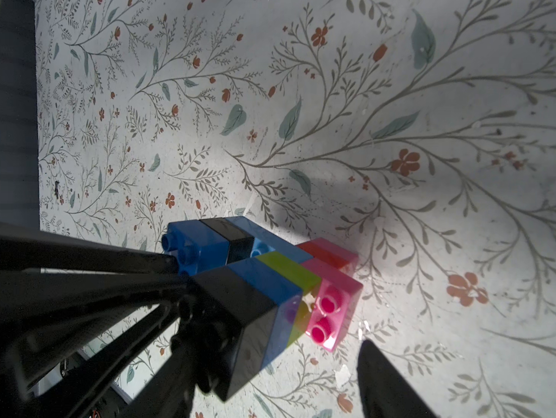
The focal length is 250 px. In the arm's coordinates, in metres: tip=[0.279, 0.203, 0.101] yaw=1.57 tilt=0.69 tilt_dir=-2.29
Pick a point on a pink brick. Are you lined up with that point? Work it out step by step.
Pink brick: at (330, 300)
Spot straight below the gripper: (320, 317)
Offset right in the image ≈ 0.005 m
Offset up in the image ≈ 0.008 m
Image right, in the arm's axes = (cos(yaw), sin(yaw)) = (cos(1.57), sin(1.57)) = (0.001, 1.000)
Image up, in the arm's axes = (-sin(yaw), cos(yaw)) = (-1.000, 0.001)
Move = offset right × image right + offset up × image up = 0.005 × (0.001, 1.000) + 0.008 × (-1.000, 0.001) = (-0.008, 0.005) m
New position = tip + move = (0.279, 0.203) + (-0.008, 0.005) = (0.271, 0.208) m
Length of the move = √((-0.008)² + 0.005²) = 0.009 m
Lined up (within 0.02 m)? 0.009 < 0.02, so yes
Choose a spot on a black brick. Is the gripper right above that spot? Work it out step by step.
Black brick: at (244, 328)
Spot straight below the gripper: (320, 317)
Offset right in the image ≈ -0.005 m
Offset up in the image ≈ 0.014 m, ignoring height (the point only appears below the landing spot because of the viewpoint)
Image right, in the arm's axes = (cos(yaw), sin(yaw)) = (cos(1.57), sin(1.57)) = (0.001, 1.000)
Image up, in the arm's axes = (-sin(yaw), cos(yaw)) = (-1.000, 0.001)
Move = offset right × image right + offset up × image up = -0.005 × (0.001, 1.000) + 0.014 × (-1.000, 0.001) = (-0.014, -0.005) m
New position = tip + move = (0.279, 0.203) + (-0.014, -0.005) = (0.265, 0.198) m
Length of the move = √((-0.014)² + (-0.005)²) = 0.015 m
Lined up (within 0.02 m)? 0.015 < 0.02, so yes
